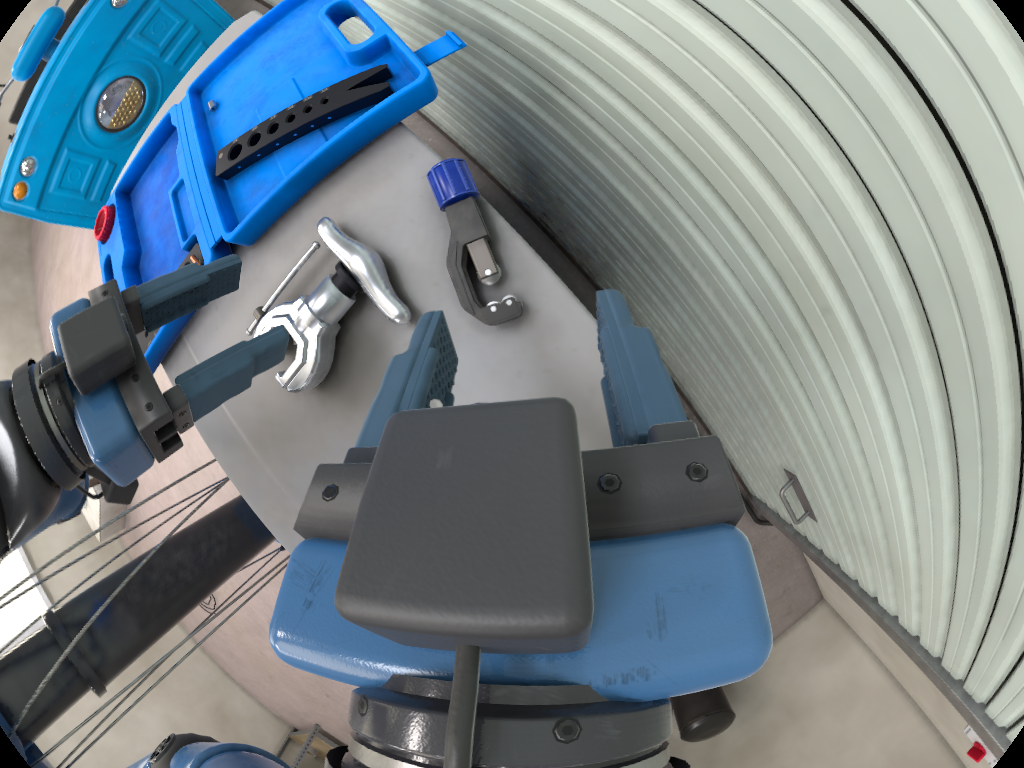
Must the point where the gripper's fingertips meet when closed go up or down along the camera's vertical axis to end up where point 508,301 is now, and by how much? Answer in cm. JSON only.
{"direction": "up", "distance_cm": 3.6}

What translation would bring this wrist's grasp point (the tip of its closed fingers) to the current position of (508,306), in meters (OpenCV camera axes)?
(-0.007, -0.033, 0.111)

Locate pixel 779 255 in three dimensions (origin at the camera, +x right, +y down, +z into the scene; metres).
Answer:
(0.257, -0.123, 0.277)

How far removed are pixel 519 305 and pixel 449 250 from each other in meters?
0.067

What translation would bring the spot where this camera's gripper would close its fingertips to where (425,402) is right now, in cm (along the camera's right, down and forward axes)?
(-3.3, 3.0, -3.5)

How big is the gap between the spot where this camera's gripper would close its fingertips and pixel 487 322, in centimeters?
11.9

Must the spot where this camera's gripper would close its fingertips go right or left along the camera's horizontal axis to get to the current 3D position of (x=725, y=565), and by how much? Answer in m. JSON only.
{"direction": "right", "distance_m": 0.031}

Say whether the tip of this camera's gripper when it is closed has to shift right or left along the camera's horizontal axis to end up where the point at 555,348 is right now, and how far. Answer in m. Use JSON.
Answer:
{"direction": "right", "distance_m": 0.030}

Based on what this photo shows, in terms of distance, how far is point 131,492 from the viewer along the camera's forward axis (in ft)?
0.484

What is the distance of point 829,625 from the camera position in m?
1.020

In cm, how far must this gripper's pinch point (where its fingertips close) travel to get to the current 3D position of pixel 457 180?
16.2

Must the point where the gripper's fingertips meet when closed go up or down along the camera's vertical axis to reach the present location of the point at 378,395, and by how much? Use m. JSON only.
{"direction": "down", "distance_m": 0.028}

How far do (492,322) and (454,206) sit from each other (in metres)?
0.094

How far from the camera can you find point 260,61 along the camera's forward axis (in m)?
0.250

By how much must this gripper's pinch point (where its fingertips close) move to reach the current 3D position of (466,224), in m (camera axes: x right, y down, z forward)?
(-0.038, -0.094, 0.100)

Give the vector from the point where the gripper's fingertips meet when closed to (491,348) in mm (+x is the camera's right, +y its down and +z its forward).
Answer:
(-21, -4, 138)

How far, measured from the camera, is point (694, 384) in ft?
2.989

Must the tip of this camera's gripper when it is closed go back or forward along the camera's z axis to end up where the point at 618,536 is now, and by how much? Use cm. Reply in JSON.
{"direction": "back", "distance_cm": 9.6}

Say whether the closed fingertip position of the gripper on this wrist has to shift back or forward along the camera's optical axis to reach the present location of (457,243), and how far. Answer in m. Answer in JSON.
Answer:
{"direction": "forward", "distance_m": 0.103}
